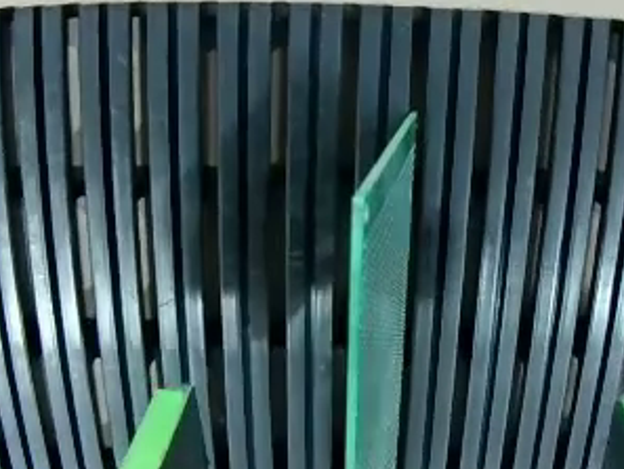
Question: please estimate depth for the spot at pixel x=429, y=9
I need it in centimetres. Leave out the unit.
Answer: 16.3

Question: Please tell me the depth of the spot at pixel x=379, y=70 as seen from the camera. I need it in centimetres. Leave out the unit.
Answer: 16.5

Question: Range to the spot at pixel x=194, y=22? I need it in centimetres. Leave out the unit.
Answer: 16.1

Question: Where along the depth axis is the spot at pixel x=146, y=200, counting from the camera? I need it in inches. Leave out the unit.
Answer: 7.0

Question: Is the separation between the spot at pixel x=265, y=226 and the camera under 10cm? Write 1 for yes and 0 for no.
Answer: 0

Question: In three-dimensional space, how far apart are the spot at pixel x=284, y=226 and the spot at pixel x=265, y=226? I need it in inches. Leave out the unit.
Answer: 0.2

